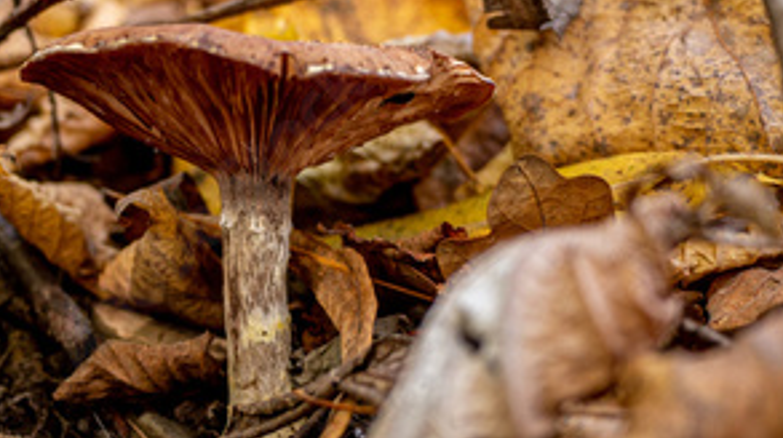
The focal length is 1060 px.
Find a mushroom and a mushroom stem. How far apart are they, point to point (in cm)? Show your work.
Mushroom: at (252, 142), depth ~ 16.7 cm
Mushroom stem: at (257, 284), depth ~ 17.0 cm
Gap across the image ~ 2.3 cm
Depth gap = 17.0 - 16.7 = 0.3 cm
Distance = sqrt(gap across the image**2 + depth gap**2) = sqrt(2.3**2 + 0.3**2) = 2.3 cm
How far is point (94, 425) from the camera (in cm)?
17.5
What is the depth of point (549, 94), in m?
0.200
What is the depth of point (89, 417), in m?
0.176
